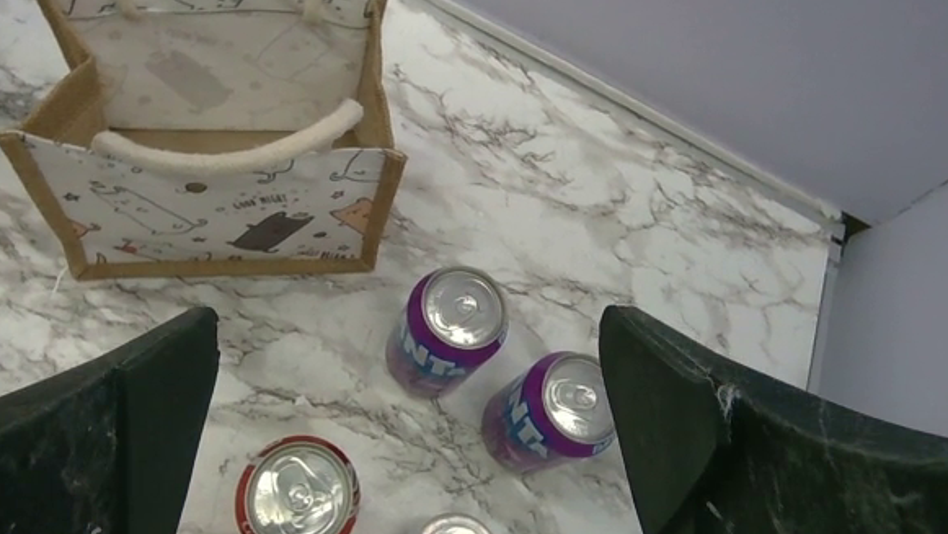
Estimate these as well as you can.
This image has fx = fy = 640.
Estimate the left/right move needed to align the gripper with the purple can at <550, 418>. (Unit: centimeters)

right 7.3 centimeters

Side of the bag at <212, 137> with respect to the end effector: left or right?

left

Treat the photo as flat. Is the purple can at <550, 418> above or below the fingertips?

below

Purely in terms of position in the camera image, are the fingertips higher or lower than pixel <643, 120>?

lower

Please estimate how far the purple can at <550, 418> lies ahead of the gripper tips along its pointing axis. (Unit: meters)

~0.076 meters

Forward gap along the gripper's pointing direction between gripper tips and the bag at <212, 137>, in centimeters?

~32.5 centimeters

